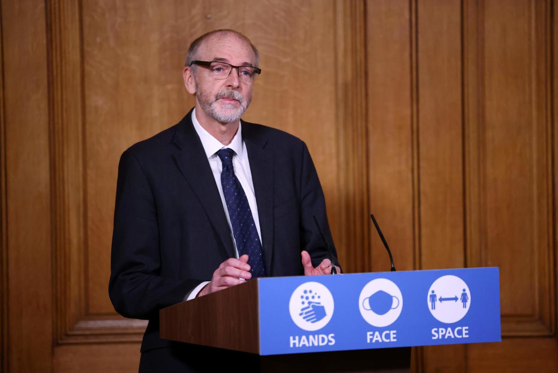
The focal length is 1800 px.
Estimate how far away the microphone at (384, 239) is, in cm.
372.4
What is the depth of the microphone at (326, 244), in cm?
365.7
